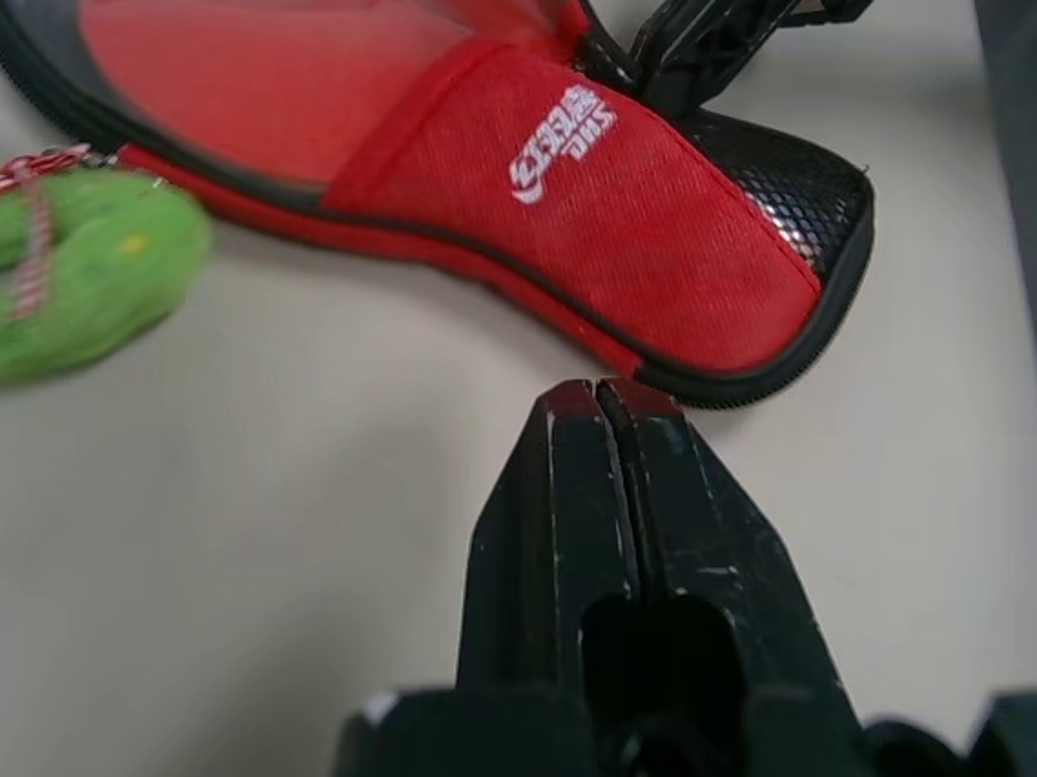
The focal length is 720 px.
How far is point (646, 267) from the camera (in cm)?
17.7
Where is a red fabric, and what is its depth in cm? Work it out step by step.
Location: (627, 219)
Endpoints: (393, 113), (816, 301)
Span in pixels = √((816 − 393)² + (301 − 113)²) = 463 px
Actual span ≈ 11.8 cm
Distance = focal length × actual span ÷ span in pixels = 720 × 11.8 ÷ 463 = 18.3 cm
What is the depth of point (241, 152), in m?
0.181
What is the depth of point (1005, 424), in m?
0.200
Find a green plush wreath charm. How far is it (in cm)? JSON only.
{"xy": [104, 247], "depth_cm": 15.7}
